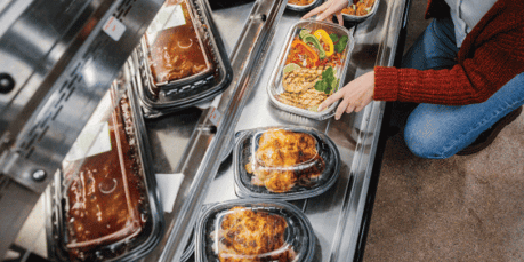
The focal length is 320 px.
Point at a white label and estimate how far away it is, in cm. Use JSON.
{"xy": [90, 142], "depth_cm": 58.2}
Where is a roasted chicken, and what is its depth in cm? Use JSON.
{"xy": [285, 160], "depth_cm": 79.8}
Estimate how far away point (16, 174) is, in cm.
42.9
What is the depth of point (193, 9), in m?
0.813
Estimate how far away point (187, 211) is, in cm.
63.7
